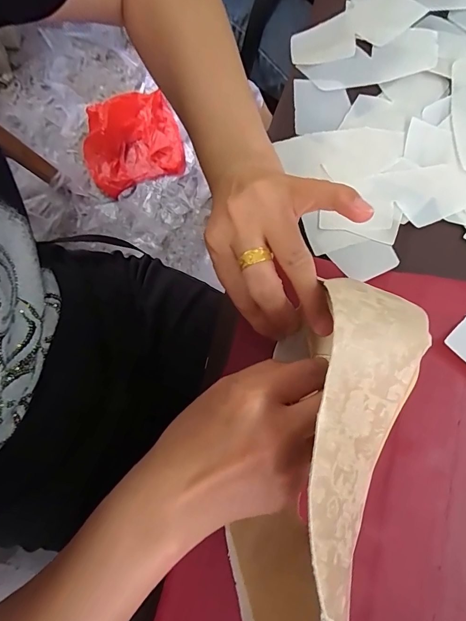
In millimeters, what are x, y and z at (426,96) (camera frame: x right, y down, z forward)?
(185, -198, 346)

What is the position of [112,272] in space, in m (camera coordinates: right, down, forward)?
(-0.140, -0.041, 0.460)

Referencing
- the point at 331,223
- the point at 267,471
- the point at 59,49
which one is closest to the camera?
the point at 267,471

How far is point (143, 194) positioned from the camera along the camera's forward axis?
1.205 metres

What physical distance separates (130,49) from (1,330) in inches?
56.11

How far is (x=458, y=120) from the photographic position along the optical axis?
33.2 centimetres

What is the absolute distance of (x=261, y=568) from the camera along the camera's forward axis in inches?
8.24

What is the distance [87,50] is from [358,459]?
5.346 ft

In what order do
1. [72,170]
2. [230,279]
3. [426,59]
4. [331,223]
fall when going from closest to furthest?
1. [230,279]
2. [331,223]
3. [426,59]
4. [72,170]

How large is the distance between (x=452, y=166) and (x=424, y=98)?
0.245ft

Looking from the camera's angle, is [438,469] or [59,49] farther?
[59,49]

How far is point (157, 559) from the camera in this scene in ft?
0.612

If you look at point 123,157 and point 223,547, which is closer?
point 223,547

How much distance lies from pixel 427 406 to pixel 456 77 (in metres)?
0.311

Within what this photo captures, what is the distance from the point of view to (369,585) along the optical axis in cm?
20.0

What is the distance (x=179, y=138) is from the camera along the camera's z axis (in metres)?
1.240

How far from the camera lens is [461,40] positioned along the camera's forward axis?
0.362m

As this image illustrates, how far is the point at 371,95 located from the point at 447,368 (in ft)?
0.883

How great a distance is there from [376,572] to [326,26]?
0.484 metres

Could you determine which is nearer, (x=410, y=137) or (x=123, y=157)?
(x=410, y=137)

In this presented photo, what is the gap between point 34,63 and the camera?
4.653ft

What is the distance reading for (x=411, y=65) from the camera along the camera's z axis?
1.166ft

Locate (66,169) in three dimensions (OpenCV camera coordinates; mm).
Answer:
(-502, -423, 1242)
